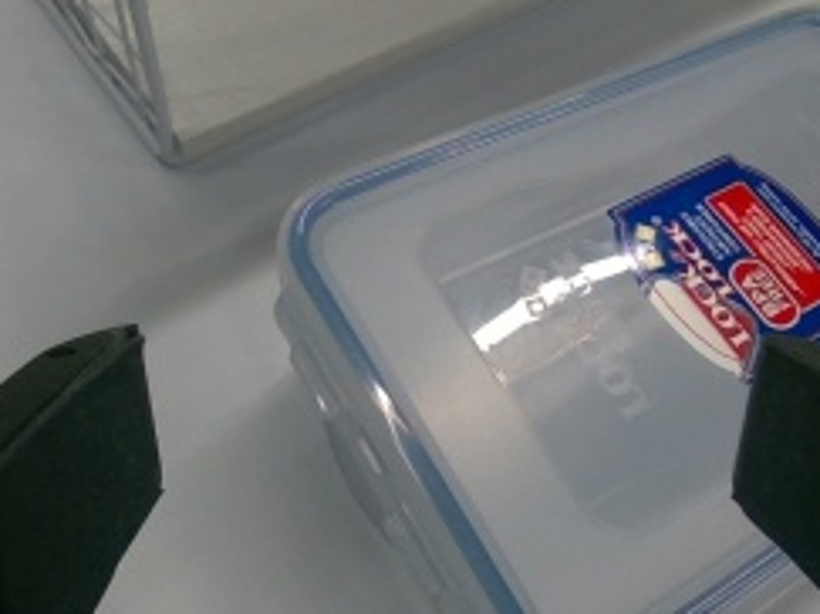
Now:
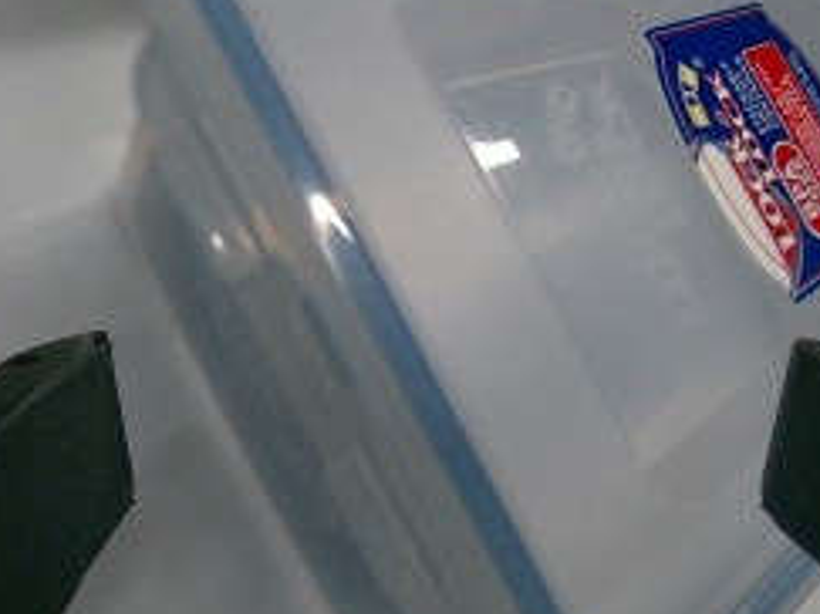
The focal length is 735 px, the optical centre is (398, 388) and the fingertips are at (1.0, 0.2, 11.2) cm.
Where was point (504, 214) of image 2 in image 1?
[486, 360]
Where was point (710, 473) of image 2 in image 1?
[654, 512]
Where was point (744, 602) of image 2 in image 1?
[695, 602]
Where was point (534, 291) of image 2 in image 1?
[511, 409]
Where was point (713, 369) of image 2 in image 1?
[659, 441]
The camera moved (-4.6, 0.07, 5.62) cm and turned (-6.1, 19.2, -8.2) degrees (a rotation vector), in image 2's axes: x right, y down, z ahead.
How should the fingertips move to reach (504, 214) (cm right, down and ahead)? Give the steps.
Same point in image 1: (486, 360)
Lens distortion: small
With the camera's turn undone = (486, 360) rotated by (6.1, -19.2, 8.2) degrees = (246, 275)
Disparity in x = 246 − 504 = -258 px
Pixels from centre = 246 − 398 = -152 px
Depth = (focal length × move right − pixels from centre × move ahead) / disparity = (735 × (-4.6) − (-152) × 5.62) / (-258) = (-3381 − (-854.24)) / (-258) = -2526.76 / (-258) = 9.8 cm
Right of the camera = (x − centre x) × depth / focal length = (504 − 398) × 9.8 / 735 = 1.4 cm
Down from the camera = (y − centre y) × depth / focal length = (214 − 388) × 9.8 / 735 = -2.3 cm
Offset = (right, down, depth) − fingertips = (1.4, -2.3, 9.8) − (1.0, 0.2, 11.2) = (0.4, -2.5, -1.4) cm
Between the fingers? no
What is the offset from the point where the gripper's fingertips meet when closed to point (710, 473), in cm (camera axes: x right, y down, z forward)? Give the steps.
Same point in image 1: (654, 512)
Lens distortion: small
With the camera's turn undone = (654, 512) rotated by (6.1, -19.2, 8.2) degrees = (384, 444)
Disparity in x = 384 − 710 = -326 px
Pixels from centre = 384 − 398 = -14 px
Depth = (focal length × move right − pixels from centre × move ahead) / disparity = (735 × (-4.6) − (-14) × 5.62) / (-326) = (-3381 − (-78.68)) / (-326) = -3302.32 / (-326) = 10.1 cm
Right of the camera = (x − centre x) × depth / focal length = (710 − 398) × 10.1 / 735 = 4.3 cm
Down from the camera = (y − centre y) × depth / focal length = (473 − 388) × 10.1 / 735 = 1.2 cm
Offset = (right, down, depth) − fingertips = (4.3, 1.2, 10.1) − (1.0, 0.2, 11.2) = (3.3, 1.0, -1.1) cm
Between the fingers? maybe
